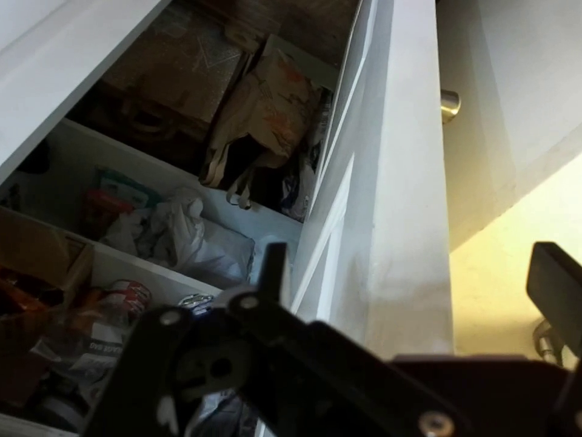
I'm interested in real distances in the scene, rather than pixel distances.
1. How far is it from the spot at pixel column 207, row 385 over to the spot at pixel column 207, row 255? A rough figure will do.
110 cm.
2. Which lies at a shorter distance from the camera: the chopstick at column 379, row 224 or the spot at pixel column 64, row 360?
There isn't a chopstick in this view.
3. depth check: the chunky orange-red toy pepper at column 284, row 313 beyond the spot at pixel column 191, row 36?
I can't find the chunky orange-red toy pepper in this picture.
